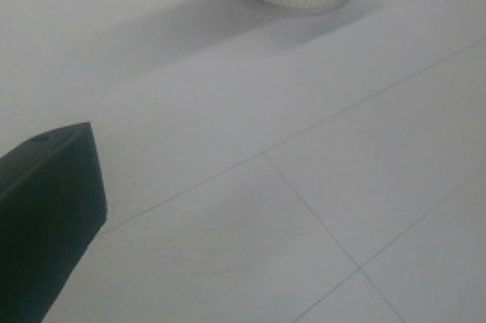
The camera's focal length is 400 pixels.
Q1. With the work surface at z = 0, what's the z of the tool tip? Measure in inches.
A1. ~4.8 inches

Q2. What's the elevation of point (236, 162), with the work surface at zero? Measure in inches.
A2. ~0.0 inches

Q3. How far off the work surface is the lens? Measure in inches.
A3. ~8.1 inches

